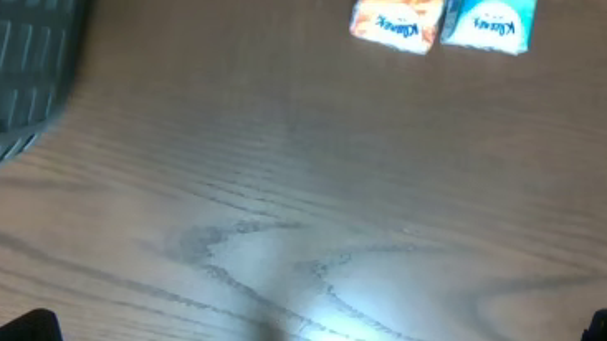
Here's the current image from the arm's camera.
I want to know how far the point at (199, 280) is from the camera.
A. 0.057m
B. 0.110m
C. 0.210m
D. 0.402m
D
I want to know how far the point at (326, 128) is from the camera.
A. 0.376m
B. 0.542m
A
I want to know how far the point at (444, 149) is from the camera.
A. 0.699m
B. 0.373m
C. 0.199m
B
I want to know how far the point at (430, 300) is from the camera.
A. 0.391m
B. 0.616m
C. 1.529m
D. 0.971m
A
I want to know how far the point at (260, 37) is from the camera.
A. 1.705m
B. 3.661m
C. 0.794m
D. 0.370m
D
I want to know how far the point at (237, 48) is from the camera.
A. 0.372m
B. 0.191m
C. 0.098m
A
